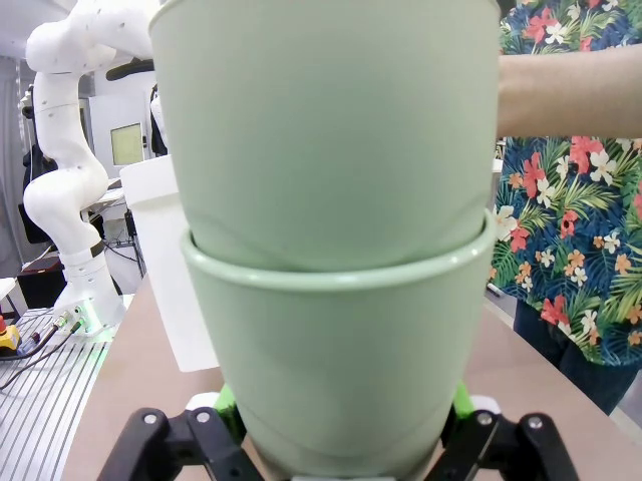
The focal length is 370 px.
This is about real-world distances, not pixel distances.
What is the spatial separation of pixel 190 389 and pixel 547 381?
1.350ft

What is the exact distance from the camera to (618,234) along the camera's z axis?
32.0 centimetres

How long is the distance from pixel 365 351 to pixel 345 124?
0.039 metres

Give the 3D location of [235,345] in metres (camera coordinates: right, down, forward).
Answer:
(-0.017, 0.019, 0.074)

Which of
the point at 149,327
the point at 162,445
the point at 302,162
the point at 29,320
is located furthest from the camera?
the point at 29,320

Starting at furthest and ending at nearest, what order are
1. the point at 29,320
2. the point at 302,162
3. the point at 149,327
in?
the point at 29,320, the point at 149,327, the point at 302,162

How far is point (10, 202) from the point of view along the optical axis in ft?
8.931

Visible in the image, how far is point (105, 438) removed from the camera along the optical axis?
1.101 feet

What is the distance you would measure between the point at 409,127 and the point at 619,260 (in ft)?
1.432

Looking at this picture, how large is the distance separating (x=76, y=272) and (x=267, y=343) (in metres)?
0.904

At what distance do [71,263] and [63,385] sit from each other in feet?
0.969

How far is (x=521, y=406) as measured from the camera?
0.294 m

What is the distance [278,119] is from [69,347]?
103.2 centimetres

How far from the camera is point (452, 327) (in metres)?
0.069

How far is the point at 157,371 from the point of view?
461 mm

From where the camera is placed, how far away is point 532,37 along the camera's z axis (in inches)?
14.48

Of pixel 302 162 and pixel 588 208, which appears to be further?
pixel 588 208

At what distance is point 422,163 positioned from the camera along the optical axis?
0.054 metres

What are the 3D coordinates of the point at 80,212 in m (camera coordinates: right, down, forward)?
(-0.566, -0.095, 0.759)

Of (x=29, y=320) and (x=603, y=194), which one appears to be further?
(x=29, y=320)

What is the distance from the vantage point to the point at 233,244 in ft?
0.207

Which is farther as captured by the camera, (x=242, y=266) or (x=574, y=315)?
(x=574, y=315)

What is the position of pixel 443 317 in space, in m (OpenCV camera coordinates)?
(0.025, 0.012, 0.066)
